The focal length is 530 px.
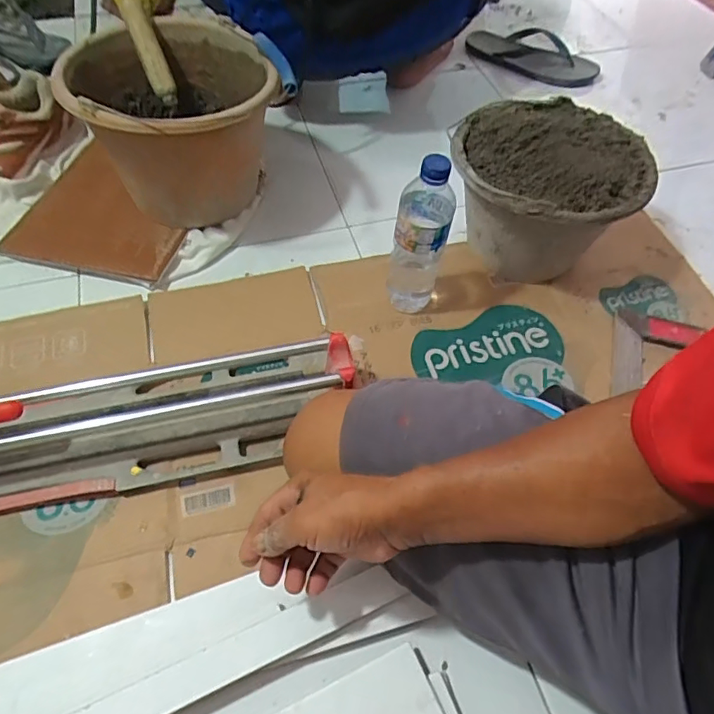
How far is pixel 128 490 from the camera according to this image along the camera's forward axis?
57.3cm

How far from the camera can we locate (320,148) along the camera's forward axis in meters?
0.964

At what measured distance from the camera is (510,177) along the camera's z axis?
2.216 ft

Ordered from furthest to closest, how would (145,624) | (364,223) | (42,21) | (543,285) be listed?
(42,21), (364,223), (543,285), (145,624)

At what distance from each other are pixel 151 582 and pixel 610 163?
0.711 m

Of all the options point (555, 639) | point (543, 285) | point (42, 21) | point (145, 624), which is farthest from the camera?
point (42, 21)

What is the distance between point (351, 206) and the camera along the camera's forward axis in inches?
34.30

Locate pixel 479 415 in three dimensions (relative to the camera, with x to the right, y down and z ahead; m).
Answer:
(0.103, 0.049, 0.446)

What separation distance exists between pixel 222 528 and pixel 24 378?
334mm

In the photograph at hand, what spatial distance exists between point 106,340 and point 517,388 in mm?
538

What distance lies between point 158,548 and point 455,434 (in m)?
0.334

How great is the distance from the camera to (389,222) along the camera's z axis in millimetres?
849

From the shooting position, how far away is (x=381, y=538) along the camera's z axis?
38.9cm

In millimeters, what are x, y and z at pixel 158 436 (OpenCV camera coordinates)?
(-222, 90, 596)

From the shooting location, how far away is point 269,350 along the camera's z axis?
59.3 cm

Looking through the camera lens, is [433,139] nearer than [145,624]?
No

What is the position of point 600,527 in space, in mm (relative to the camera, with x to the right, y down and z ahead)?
(162, 113, 353)

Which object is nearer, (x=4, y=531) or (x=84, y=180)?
(x=4, y=531)

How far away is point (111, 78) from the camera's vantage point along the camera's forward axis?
80.4 cm

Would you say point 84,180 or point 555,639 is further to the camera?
point 84,180

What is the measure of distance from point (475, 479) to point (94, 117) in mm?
600

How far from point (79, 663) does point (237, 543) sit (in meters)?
0.166

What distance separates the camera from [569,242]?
0.702 metres
